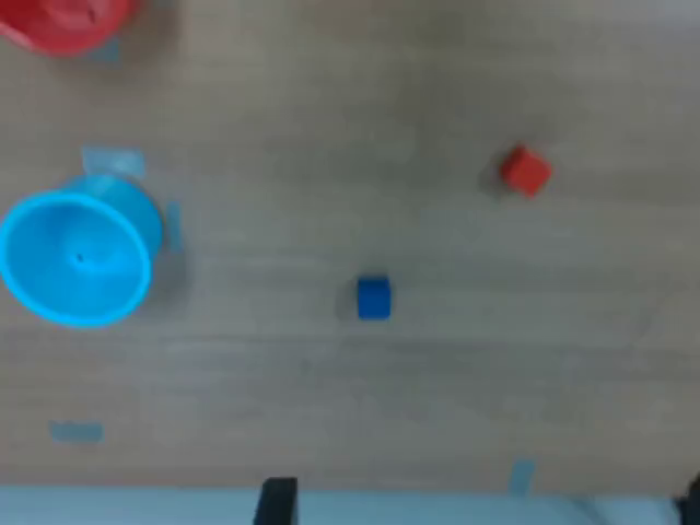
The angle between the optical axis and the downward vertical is 24°.
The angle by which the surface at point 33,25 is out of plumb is 0°.
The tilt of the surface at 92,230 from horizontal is 1°.
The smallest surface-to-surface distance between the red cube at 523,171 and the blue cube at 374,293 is 5 inches.
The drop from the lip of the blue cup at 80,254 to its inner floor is 3 inches.
